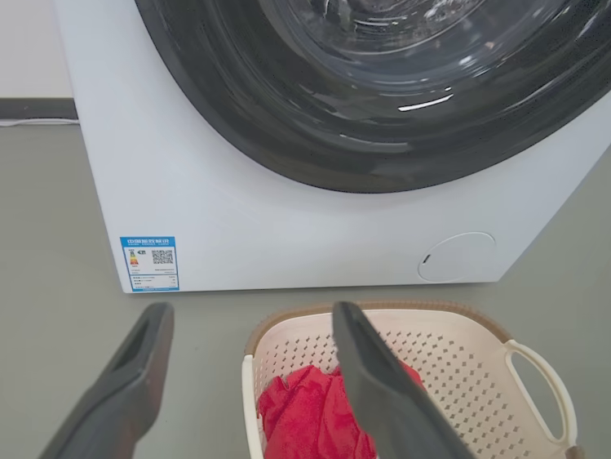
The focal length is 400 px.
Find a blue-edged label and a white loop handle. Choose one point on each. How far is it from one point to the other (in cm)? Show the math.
Blue-edged label: at (149, 251), depth ≈ 49.8 cm
White loop handle: at (570, 427), depth ≈ 34.2 cm
Difference in the image plane ≈ 44.4 cm
Depth difference = 49.8 - 34.2 = 15.6 cm
Total distance = √(difference in the image plane² + depth difference²) = √(44.4² + 15.6²) = 47.1 cm
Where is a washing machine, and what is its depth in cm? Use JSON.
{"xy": [352, 125], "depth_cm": 37.3}
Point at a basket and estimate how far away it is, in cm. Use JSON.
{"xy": [443, 337], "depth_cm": 45.5}
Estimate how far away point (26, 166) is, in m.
0.788
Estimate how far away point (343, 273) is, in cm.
57.3
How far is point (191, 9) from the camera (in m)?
0.284
